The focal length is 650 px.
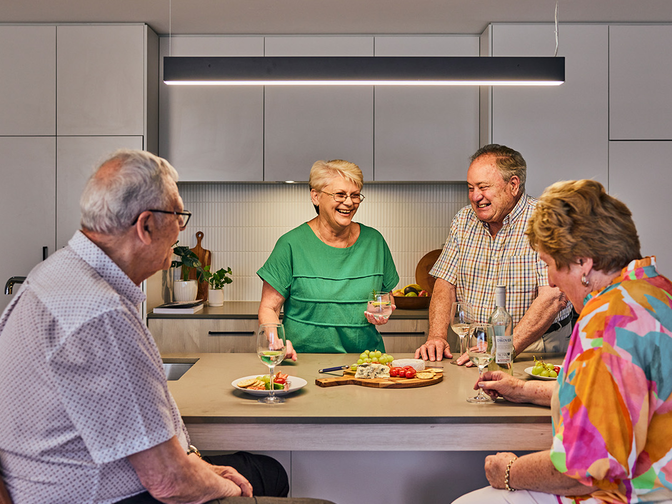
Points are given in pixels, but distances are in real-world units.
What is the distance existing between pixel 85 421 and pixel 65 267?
32 cm

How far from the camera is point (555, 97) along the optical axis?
370cm

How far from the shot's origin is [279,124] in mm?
3993

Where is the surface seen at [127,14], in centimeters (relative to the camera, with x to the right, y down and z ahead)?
(-115, -131, 367)

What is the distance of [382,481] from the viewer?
6.79 feet

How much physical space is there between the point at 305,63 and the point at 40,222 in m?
2.49

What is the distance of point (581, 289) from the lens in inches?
60.4

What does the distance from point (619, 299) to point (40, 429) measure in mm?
1210

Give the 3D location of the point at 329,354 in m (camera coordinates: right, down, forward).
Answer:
(-0.02, 0.39, 2.45)

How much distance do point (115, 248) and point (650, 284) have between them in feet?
3.85

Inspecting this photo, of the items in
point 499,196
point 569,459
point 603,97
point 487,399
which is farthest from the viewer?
point 603,97

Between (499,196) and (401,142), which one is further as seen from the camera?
(401,142)

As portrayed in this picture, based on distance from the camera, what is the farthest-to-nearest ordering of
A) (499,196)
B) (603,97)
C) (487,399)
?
(603,97), (499,196), (487,399)

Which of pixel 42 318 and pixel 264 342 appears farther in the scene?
pixel 264 342

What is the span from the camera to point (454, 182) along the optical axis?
4086 millimetres

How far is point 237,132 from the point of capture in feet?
13.2

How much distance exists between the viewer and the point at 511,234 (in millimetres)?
2498

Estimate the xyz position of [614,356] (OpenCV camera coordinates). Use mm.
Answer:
(558, 209, 1282)

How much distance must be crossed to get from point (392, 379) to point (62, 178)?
2.71 m

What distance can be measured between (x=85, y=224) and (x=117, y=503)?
0.60 m

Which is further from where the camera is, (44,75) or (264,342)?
(44,75)

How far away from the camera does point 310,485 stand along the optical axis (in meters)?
2.08

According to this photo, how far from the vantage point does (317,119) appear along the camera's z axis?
3.98 metres
